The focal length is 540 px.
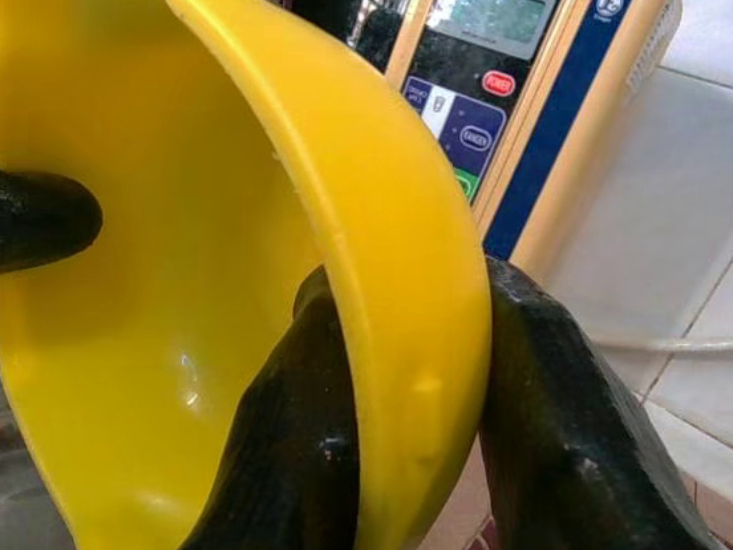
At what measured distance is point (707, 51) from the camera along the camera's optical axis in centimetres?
39.4

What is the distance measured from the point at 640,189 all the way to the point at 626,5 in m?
0.192

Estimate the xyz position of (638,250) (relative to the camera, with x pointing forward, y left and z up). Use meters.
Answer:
(0.428, -0.220, 0.020)

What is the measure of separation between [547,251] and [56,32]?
28.3 cm

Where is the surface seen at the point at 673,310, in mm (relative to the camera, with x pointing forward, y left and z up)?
(419, -244, -28)

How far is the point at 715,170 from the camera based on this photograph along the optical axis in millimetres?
398

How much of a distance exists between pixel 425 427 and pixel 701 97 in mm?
449

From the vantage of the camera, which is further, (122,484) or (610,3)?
(610,3)

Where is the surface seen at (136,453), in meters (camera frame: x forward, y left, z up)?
(0.146, 0.063, -0.049)

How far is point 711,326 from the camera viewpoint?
408 mm

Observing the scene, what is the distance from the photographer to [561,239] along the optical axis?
32.5 cm

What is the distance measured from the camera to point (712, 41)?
0.392m

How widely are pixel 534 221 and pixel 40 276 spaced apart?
248mm

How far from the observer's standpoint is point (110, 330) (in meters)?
0.148

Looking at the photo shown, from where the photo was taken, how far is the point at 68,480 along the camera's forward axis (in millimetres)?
138

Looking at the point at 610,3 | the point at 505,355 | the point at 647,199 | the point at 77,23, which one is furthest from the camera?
the point at 647,199

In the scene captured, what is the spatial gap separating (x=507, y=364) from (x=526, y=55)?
26.9 centimetres

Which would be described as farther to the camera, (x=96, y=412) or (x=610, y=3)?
(x=610, y=3)

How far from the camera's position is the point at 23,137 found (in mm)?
118

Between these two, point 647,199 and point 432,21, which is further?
point 647,199

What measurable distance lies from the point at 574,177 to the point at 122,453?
25.8 centimetres

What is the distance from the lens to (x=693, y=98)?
1.317 ft

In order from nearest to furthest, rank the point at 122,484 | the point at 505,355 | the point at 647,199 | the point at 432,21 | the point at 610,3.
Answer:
the point at 505,355 < the point at 122,484 < the point at 610,3 < the point at 432,21 < the point at 647,199
